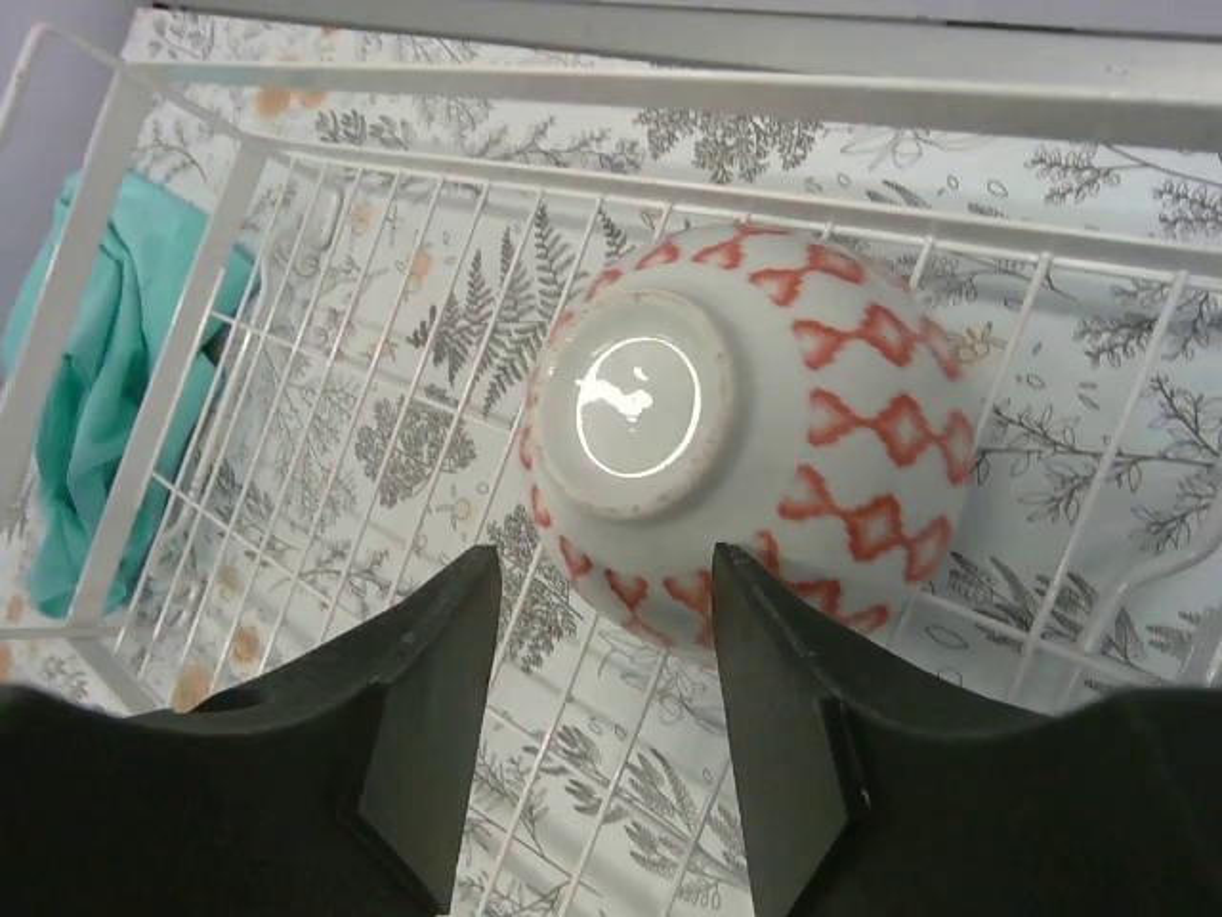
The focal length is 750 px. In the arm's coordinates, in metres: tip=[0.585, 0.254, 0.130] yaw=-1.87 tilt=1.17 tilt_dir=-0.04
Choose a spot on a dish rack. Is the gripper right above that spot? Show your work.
Dish rack: at (325, 191)
Where the gripper would land: (628, 567)
Offset right in the picture ≈ -0.240 m
Offset up in the picture ≈ 0.218 m
Picture right, in the arm's axes = (cos(yaw), sin(yaw)) = (cos(-1.87), sin(-1.87)) = (-0.295, -0.956)
Picture up, in the arm's axes = (-sin(yaw), cos(yaw)) = (0.956, -0.295)
Move = offset right × picture right + offset up × picture up = -0.240 × (-0.295, -0.956) + 0.218 × (0.956, -0.295) = (0.279, 0.165) m
Goal = tip + move = (0.585, 0.254) + (0.279, 0.165) = (0.864, 0.419) m
Length of the move = √(0.279² + 0.165²) = 0.324 m
Lined up (within 0.02 m)? 0.324 ≥ 0.02, so no
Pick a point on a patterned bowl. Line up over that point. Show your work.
Patterned bowl: at (745, 386)
Where the gripper would land: (628, 567)
Offset right in the picture ≈ 0.031 m
Offset up in the picture ≈ 0.032 m
Picture right, in the arm's axes = (cos(yaw), sin(yaw)) = (cos(-1.87), sin(-1.87)) = (-0.295, -0.956)
Picture up, in the arm's axes = (-sin(yaw), cos(yaw)) = (0.956, -0.295)
Move = offset right × picture right + offset up × picture up = 0.031 × (-0.295, -0.956) + 0.032 × (0.956, -0.295) = (0.021, -0.039) m
Goal = tip + move = (0.585, 0.254) + (0.021, -0.039) = (0.606, 0.215) m
Length of the move = √(0.021² + (-0.039)²) = 0.044 m
Lined up already (within 0.02 m)? 0.044 ≥ 0.02, so no
